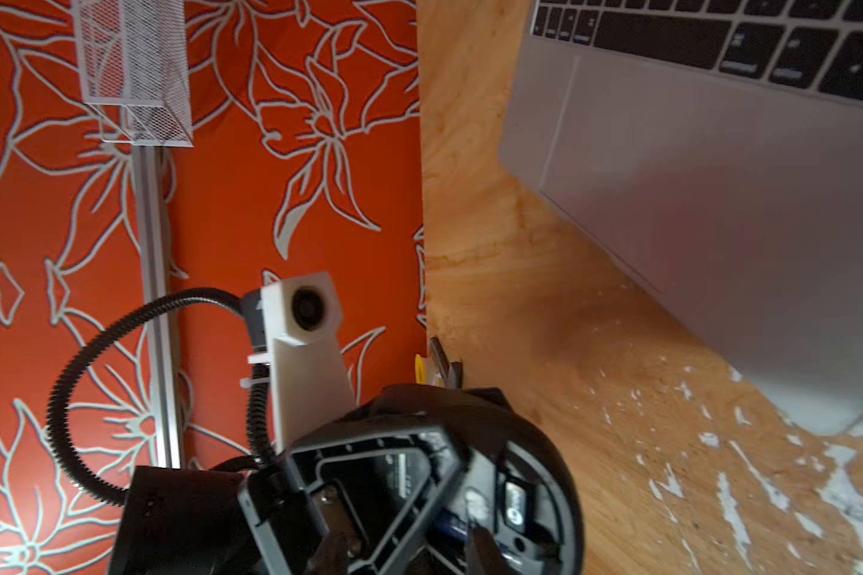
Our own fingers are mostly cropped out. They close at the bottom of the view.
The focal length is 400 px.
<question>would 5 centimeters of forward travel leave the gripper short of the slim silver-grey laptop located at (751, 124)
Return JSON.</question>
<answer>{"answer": true}</answer>
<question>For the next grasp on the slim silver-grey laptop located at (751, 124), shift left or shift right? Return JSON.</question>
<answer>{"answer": "right"}</answer>
